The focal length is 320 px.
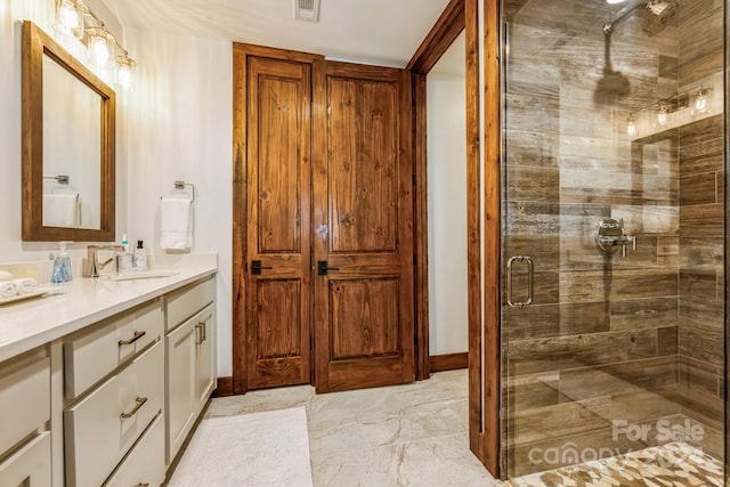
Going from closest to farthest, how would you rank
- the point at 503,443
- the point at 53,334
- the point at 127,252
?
the point at 53,334 < the point at 503,443 < the point at 127,252

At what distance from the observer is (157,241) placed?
2.15 metres

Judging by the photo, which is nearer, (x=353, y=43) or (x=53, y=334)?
(x=53, y=334)

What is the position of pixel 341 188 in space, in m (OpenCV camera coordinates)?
(-0.17, -0.41, 2.39)

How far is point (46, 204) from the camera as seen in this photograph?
4.70 feet

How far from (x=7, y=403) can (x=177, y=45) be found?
2379 mm

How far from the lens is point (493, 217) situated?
1482mm

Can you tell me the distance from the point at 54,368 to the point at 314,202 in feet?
5.77

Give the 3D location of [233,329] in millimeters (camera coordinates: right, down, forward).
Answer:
(-929, 603, 2262)

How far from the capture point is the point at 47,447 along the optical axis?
706 millimetres

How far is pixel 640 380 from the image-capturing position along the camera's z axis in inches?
67.8

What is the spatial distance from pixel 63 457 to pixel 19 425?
214 mm

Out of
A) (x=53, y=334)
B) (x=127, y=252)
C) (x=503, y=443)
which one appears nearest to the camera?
(x=53, y=334)

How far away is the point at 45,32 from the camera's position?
1.42 m

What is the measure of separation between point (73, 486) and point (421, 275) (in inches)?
83.5

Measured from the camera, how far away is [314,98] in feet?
7.74

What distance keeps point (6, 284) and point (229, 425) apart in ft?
4.38

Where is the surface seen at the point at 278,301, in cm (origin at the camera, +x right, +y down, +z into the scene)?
(-63, 42, 234)

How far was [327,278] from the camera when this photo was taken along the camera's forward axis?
7.74ft

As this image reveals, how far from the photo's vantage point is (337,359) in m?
2.36

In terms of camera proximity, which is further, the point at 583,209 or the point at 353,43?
the point at 353,43

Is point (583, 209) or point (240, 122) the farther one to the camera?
point (240, 122)

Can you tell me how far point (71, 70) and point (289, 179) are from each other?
124 cm
